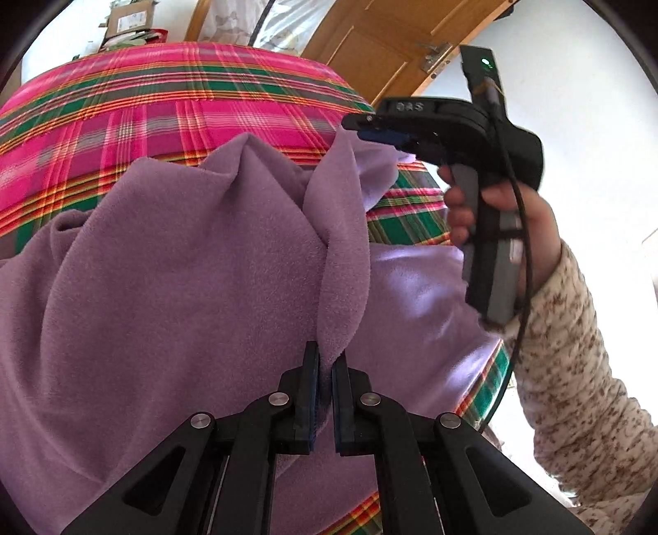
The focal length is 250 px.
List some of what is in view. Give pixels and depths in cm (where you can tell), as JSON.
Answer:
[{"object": "white wall", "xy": [596, 136]}, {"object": "purple fleece garment", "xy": [198, 264], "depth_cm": 13.5}]

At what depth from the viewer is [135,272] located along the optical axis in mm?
111

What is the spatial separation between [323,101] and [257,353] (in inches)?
17.84

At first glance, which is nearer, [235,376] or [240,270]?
[235,376]

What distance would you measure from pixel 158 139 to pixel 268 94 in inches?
8.35

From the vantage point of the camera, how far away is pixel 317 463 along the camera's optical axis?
13.5 centimetres

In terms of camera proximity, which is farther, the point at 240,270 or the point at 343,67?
the point at 343,67

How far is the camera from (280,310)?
0.139 m

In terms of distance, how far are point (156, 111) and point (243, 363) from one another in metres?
0.303

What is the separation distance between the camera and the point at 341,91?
0.466m

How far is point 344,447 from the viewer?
0.063m

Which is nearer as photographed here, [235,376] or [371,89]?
[235,376]

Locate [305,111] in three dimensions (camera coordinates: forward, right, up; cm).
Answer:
(33.3, -3.5, 27.0)

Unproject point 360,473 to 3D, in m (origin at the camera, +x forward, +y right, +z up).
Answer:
(0.142, 0.023, -0.134)

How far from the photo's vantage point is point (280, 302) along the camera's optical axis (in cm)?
14.0

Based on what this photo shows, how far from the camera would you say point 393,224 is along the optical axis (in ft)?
0.988

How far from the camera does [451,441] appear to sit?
2.18 inches

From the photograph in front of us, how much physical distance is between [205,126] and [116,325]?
0.779 ft
